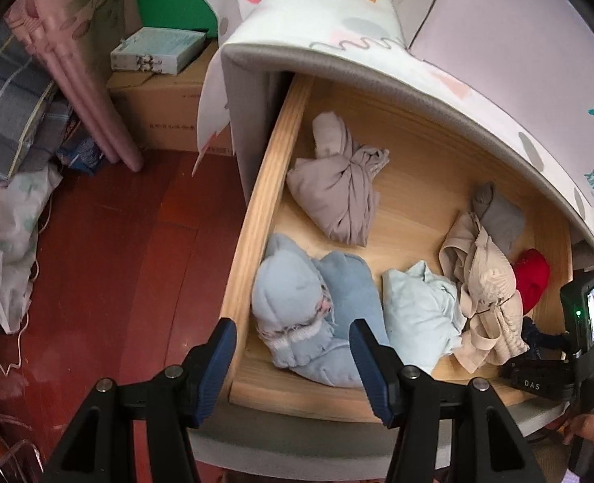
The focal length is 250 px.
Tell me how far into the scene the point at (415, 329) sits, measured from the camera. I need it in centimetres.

17.5 cm

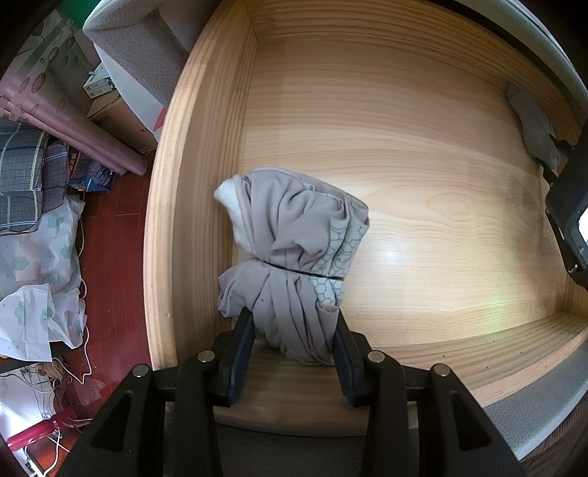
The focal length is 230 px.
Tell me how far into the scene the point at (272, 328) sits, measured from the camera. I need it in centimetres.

10.5 cm

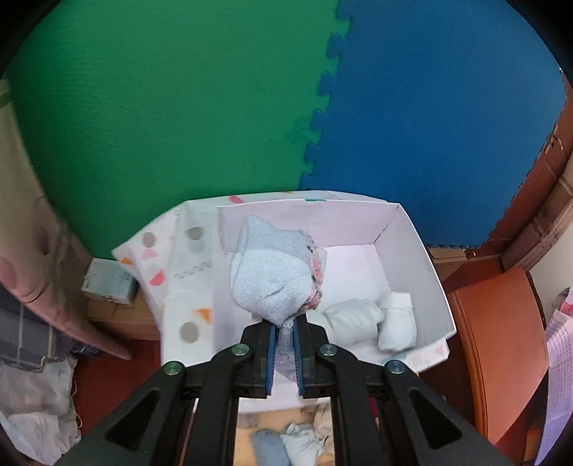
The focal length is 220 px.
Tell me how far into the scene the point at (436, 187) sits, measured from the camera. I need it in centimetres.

50.9 cm

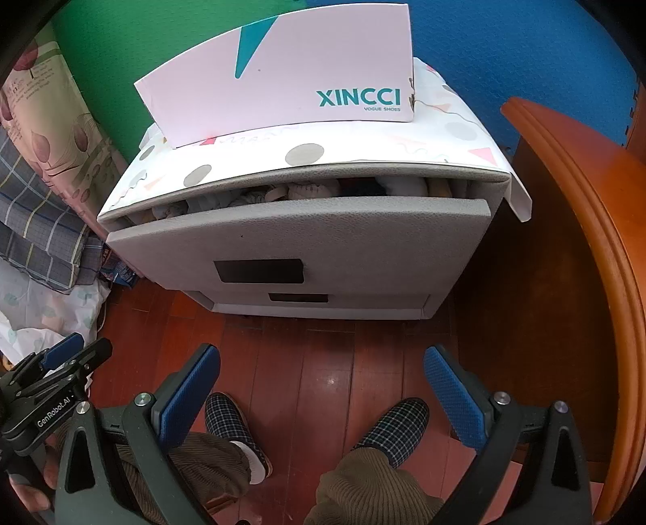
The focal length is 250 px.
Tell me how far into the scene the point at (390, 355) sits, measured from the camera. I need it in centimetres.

53.4 cm

